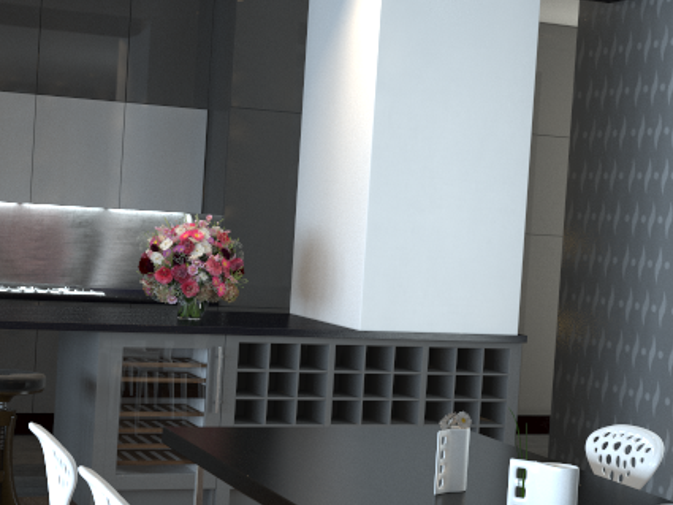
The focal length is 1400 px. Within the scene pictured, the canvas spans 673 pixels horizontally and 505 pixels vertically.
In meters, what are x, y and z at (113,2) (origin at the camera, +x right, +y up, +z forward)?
(-1.49, 1.67, 9.33)

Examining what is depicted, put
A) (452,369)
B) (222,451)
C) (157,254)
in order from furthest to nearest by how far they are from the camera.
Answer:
(452,369)
(157,254)
(222,451)

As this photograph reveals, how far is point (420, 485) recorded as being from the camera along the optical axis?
13.8 ft

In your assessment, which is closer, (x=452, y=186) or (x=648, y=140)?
(x=452, y=186)

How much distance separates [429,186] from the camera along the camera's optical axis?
7.33 meters

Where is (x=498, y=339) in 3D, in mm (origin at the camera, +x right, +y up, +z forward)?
(862, -466, 7534)

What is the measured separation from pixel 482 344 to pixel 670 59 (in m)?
1.95

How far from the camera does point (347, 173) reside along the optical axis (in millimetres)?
7449

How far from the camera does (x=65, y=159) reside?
30.4ft

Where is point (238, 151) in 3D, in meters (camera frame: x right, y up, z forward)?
(-0.65, 0.67, 9.29)

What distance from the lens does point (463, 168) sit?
741 cm

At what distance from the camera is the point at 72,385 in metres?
7.21

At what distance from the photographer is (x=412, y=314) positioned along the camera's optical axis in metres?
7.33

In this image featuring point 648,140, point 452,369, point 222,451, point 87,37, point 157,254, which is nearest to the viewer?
point 222,451

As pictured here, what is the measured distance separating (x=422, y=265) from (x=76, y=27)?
3.27 metres

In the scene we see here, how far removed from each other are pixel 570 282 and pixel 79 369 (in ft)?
10.7

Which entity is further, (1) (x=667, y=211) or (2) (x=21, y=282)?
(2) (x=21, y=282)

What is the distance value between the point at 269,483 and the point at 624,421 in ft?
14.7

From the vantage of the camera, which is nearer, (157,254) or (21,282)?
(157,254)

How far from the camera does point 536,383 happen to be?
10.3 metres

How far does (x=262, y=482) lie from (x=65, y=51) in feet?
18.7

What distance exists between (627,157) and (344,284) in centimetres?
200

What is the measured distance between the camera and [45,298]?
8.81 m
